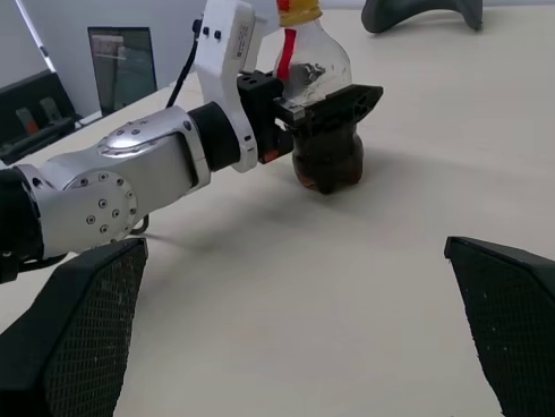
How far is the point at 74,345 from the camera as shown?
0.062 meters

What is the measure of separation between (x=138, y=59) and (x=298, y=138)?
693 millimetres

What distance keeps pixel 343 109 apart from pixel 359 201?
8.3 cm

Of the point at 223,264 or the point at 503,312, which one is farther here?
the point at 223,264

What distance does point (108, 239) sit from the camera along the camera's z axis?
0.276 meters

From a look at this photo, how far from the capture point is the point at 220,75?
28.2 cm

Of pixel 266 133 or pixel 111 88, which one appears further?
pixel 111 88

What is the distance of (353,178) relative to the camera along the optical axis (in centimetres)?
36.6

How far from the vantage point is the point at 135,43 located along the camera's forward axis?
2.929 feet

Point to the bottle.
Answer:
[321, 60]

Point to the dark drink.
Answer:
[327,156]

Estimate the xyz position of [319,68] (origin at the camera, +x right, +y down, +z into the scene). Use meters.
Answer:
(0.030, -0.099, 0.318)

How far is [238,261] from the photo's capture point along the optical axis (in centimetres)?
34.5

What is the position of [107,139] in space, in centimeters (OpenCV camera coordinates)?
(-11.1, -4.5, 28.5)

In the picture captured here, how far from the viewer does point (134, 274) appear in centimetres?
9.4

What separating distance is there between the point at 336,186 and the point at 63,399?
12.95 inches

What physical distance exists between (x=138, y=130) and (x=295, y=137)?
4.51 inches

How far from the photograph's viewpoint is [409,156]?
0.403 meters

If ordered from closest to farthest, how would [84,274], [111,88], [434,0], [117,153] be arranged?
[84,274] → [117,153] → [434,0] → [111,88]
